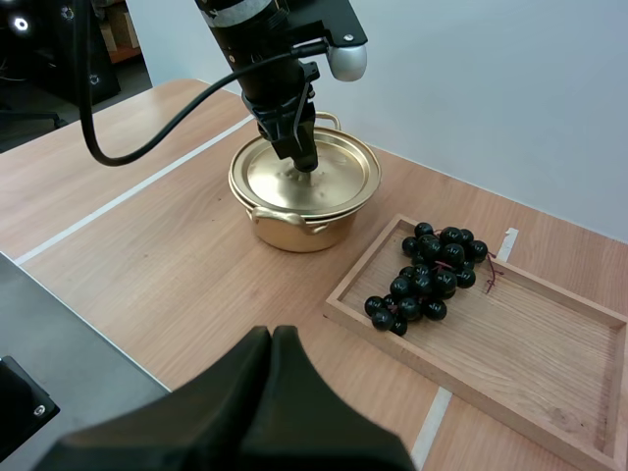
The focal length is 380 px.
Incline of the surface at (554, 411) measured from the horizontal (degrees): 0 degrees
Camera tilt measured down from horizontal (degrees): 46 degrees
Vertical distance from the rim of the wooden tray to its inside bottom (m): 0.016 metres
